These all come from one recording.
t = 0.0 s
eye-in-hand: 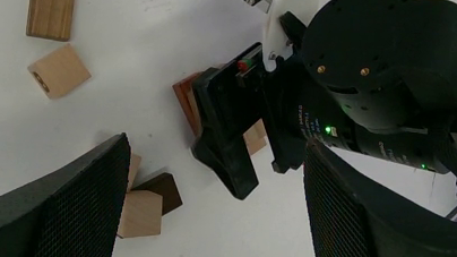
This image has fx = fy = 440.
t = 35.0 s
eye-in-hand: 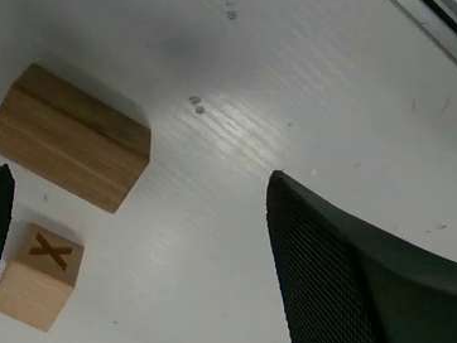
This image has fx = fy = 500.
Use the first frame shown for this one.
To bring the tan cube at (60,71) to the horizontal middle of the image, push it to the right.
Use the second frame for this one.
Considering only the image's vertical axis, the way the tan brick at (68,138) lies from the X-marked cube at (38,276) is up.
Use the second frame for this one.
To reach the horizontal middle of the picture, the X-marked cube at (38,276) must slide right.
